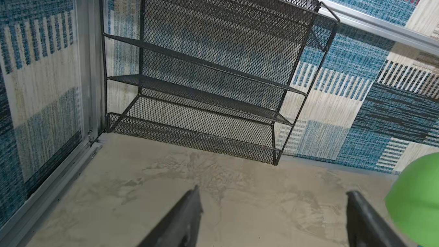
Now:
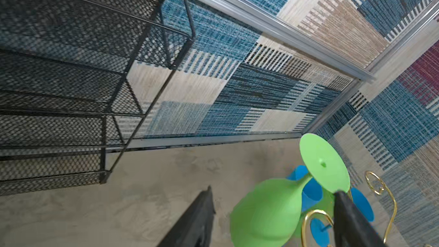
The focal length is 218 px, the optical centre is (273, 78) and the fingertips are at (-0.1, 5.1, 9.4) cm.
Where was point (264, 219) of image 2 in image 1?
[425, 186]
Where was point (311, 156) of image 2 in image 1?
out of view
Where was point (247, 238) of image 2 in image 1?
[406, 209]
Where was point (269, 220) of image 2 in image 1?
[432, 186]
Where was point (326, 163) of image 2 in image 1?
out of view
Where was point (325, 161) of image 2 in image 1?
out of view
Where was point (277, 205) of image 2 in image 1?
out of view
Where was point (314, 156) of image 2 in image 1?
out of view
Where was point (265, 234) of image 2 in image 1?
[429, 202]
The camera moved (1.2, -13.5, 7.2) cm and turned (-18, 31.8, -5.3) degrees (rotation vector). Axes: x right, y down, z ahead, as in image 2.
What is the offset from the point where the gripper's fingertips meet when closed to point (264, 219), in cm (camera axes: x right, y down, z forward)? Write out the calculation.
Match in image 1: (425, 186)
Lens distortion: small
With the camera's turn undone = (425, 186) rotated by (18, -31.8, 5.3) degrees = (273, 104)
Disparity in y = 104 - 219 = -115 px
Pixels from centre = 104 - 78 = 26 px
Depth = (focal length * move down - pixels from centre * move ahead) / disparity = (218 * (-13.5) - 26 * 7.2) / (-115) = (-2943 - 187.2) / (-115) = -3130.2 / (-115) = 27.2 cm
Right of the camera ~ -1.1 cm
Down from the camera ~ 16.5 cm
From the fingertips = (right, down, depth) - fingertips = (-1.1, 16.5, 27.2) - (-0.1, 5.1, 9.4) = (-1.0, 11.4, 17.8) cm
Between the fingers? no
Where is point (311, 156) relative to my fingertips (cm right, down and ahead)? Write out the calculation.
Match in image 1: out of view, so can't triangulate
Depth ~ 25.4 cm
Right of the camera ~ 4.5 cm
Down from the camera ~ 8.5 cm
From the fingertips = (right, down, depth) - fingertips = (4.5, 8.5, 25.4) - (-0.1, 5.1, 9.4) = (4.6, 3.4, 16.0) cm
Between the fingers? no
